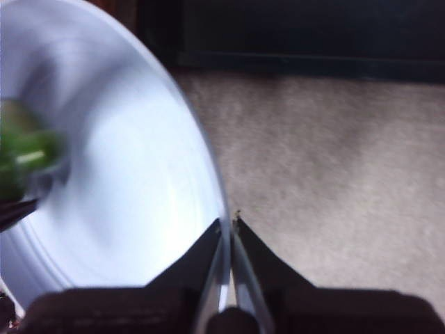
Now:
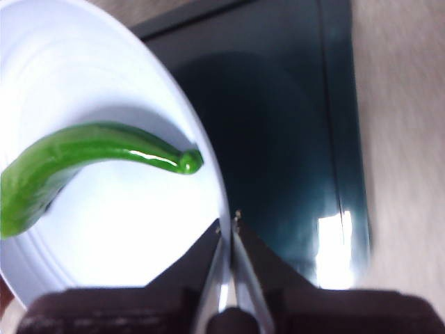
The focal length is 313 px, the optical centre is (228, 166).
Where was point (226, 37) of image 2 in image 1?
out of view
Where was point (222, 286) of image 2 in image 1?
moved
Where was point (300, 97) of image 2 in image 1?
out of view
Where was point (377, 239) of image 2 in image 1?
out of view
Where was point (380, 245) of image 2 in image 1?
out of view
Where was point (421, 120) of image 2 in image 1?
out of view
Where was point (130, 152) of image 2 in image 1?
out of view
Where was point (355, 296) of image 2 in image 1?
on the gripper
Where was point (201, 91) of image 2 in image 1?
out of view
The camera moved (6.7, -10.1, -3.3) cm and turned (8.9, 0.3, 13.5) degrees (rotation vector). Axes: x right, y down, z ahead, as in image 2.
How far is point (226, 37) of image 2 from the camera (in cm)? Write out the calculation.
Same point in image 1: out of view, so can't triangulate
Depth by eye ≈ 18.5 cm
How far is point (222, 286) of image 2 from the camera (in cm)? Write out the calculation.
Same point in image 1: it moved, so can't triangulate
Depth by eye ≈ 11.7 cm
